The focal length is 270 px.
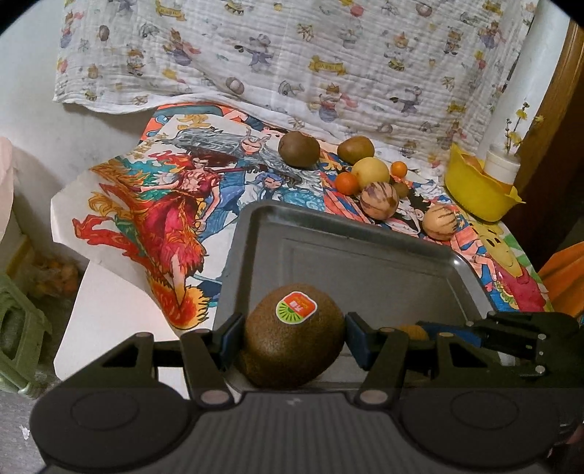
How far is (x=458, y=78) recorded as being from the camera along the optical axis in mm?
403

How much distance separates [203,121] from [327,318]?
385 mm

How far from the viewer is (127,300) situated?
0.166 meters

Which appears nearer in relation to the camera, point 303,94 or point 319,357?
point 319,357

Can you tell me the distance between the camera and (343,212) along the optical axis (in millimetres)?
337

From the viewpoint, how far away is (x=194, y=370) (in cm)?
7.1

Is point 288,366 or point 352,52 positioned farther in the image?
point 352,52

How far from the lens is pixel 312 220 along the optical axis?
0.287 metres

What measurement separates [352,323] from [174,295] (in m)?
0.131

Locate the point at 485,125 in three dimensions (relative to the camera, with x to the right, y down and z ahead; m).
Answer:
(0.477, -0.318, 0.495)

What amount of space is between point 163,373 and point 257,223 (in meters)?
0.168

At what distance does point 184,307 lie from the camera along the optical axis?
182 mm

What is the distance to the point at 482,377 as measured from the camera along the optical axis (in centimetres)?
5.7

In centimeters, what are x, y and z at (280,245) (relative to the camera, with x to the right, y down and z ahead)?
(-1.3, -0.7, 25.6)

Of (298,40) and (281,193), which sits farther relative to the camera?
(298,40)

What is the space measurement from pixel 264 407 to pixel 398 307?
0.708 feet

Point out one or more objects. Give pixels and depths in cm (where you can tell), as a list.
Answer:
- colourful cartoon cloth (164, 204): 23.5 cm
- green stool (18, 335)
- white cup (502, 168): 41.1 cm
- metal tray (365, 263): 27.5 cm
- printed blanket (292, 55): 38.2 cm
- yellow fruit (371, 171): 36.1 cm

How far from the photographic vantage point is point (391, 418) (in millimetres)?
50
